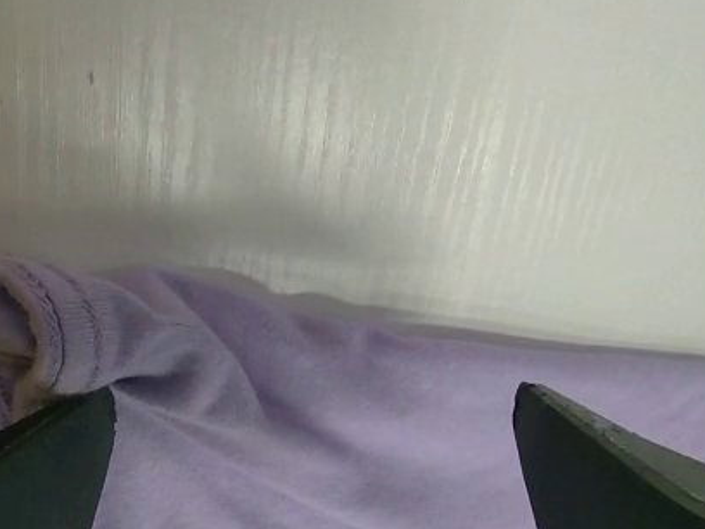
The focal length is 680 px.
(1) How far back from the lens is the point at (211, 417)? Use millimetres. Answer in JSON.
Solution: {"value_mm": 154}
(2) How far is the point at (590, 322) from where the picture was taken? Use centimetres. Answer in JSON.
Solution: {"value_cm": 20}
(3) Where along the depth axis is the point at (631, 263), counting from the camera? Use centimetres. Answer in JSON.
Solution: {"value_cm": 20}
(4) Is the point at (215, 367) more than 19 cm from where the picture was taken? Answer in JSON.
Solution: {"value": false}
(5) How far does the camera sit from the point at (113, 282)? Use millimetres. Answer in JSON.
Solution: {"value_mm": 136}
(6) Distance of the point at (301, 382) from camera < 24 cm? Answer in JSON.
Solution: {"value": true}
